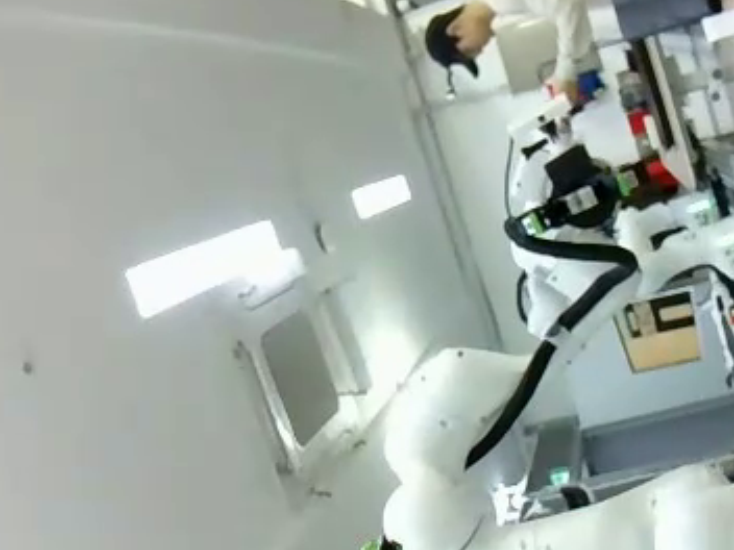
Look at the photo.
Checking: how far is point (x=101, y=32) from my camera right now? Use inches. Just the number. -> 103.3
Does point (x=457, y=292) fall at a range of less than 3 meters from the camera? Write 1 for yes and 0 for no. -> 0
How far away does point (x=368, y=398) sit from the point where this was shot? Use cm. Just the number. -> 371.0
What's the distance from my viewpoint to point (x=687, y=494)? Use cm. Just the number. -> 74.1
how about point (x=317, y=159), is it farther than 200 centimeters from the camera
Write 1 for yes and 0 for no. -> 1
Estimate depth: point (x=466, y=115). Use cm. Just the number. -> 542.7
